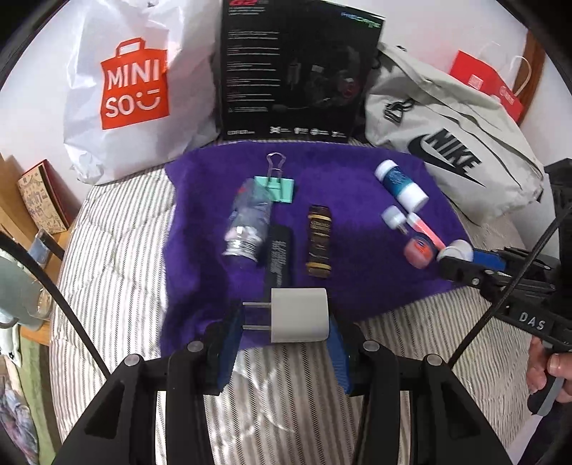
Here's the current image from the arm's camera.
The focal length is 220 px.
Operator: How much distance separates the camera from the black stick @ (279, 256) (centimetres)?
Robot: ~19.4 centimetres
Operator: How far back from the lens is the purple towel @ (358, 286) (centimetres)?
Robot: ~19.8 centimetres
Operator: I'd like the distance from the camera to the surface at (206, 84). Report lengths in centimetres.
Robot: ~20.8 centimetres
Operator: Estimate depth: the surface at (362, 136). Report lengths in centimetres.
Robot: ~34.9 centimetres
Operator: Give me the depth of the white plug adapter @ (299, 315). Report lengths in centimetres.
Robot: ~10.2 centimetres
